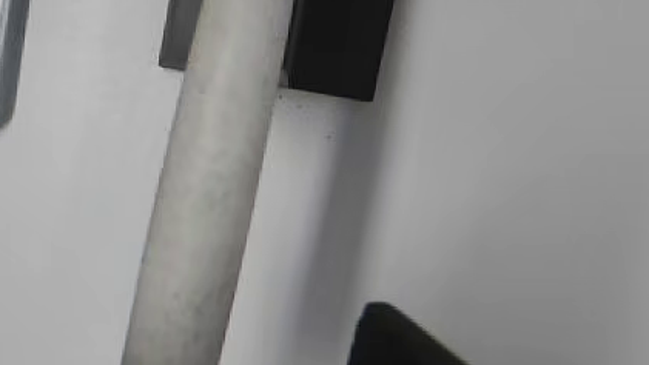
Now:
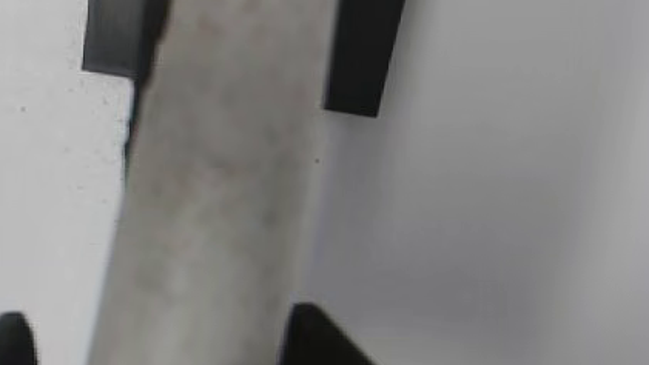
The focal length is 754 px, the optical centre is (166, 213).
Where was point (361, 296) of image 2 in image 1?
[363, 244]
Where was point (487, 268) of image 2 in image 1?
[460, 223]
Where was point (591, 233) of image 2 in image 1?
[539, 195]
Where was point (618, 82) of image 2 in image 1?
[551, 78]
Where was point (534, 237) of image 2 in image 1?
[495, 198]
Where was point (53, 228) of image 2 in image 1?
[128, 186]
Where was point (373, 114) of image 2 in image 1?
[369, 99]
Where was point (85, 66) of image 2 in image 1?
[161, 63]
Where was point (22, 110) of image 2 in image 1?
[112, 96]
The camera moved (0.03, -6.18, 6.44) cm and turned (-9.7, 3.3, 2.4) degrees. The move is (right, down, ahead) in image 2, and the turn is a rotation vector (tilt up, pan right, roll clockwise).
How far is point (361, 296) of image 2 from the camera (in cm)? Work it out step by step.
In image 1: (363, 244)
Lens distortion: small
With the camera's turn undone = (363, 244) rotated by (9.7, -3.3, -2.4) degrees = (317, 109)
Shift in y = 109 − 296 = -187 px
Pixels from centre = 109 − 213 = -104 px
Depth = (focal length × move down − pixels from centre × move ahead) / shift = (754 × (-6.18) − (-104) × 6.44) / (-187) = (-4659.72 − (-669.76)) / (-187) = -3989.96 / (-187) = 21.3 cm
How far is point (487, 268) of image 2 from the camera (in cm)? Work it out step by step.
In image 1: (460, 223)
Lens distortion: small
With the camera's turn undone = (460, 223) rotated by (9.7, -3.3, -2.4) degrees = (412, 84)
Shift in y = 84 − 268 = -184 px
Pixels from centre = 84 − 213 = -129 px
Depth = (focal length × move down − pixels from centre × move ahead) / shift = (754 × (-6.18) − (-129) × 6.44) / (-184) = (-4659.72 − (-830.76)) / (-184) = -3828.96 / (-184) = 20.8 cm
